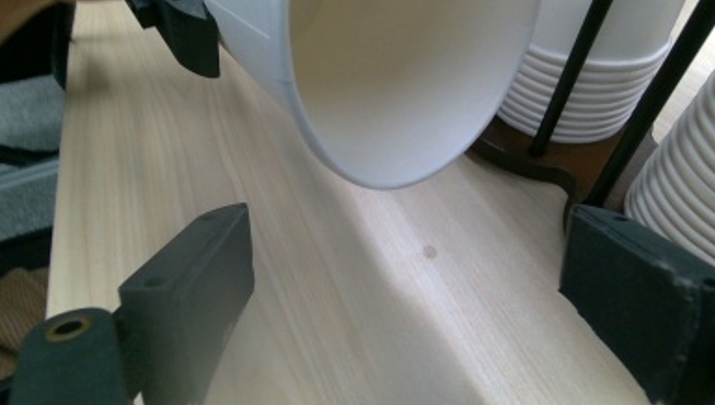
Query: Estimate the distance that separates the point at <17, 344> and the point at <411, 283>.
(1) 789 mm
(2) 535 mm
(3) 245 mm
(4) 362 mm
Result: 3
Query: What is the distance between the point at <496, 67> and the point at <169, 168>, measured point to point?
(1) 170 mm
(2) 89 mm
(3) 47 mm
(4) 322 mm
Result: 1
Query: From this vantage point, how far off is the point at <496, 67>?
(1) 178 mm
(2) 118 mm
Result: 2
Query: Depth estimate for the point at <181, 222>, please.
(1) 375 mm
(2) 190 mm
Result: 2
Query: Could you estimate how far the point at <17, 344> is from the camera?
(1) 247 mm
(2) 176 mm
Result: 1
Query: How far off is the point at <290, 342> from whoever took this picture?
(1) 95 mm
(2) 151 mm
(3) 59 mm
Result: 2
Query: How far back from the lens is the point at <251, 47>?
(1) 41 mm
(2) 86 mm
(3) 20 mm
Result: 2
Query: So how far away from us is the point at <169, 168> in this picture?
(1) 213 mm
(2) 120 mm
(3) 377 mm
Result: 1
